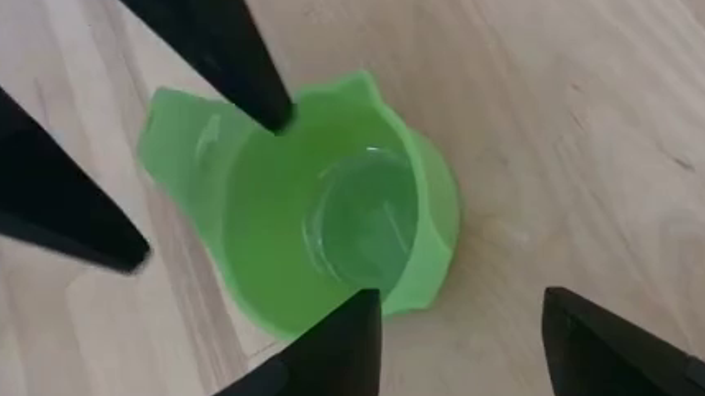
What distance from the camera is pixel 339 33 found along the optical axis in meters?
0.196

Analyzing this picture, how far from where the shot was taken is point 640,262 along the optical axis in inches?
5.25

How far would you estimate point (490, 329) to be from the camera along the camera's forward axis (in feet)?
0.505

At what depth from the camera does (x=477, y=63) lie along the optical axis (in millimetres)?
165

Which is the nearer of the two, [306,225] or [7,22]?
[306,225]

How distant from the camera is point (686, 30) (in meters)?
0.133

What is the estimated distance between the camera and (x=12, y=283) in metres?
0.298

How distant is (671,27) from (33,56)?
312 mm

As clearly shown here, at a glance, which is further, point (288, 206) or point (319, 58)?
point (319, 58)

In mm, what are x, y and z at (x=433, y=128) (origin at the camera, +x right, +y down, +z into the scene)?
(26, -22, 171)

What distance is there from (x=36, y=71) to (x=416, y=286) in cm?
27.0

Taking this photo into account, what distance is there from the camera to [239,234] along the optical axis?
15.7 cm

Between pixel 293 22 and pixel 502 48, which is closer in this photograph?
pixel 502 48

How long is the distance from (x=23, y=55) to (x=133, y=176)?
125 millimetres

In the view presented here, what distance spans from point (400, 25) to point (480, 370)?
0.116m

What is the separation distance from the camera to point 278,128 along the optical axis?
5.09 inches

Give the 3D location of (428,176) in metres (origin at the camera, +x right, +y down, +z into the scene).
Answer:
(0.019, -0.005, 0.132)

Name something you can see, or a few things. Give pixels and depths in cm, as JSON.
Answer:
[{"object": "green cup", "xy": [324, 224], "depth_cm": 17.7}]
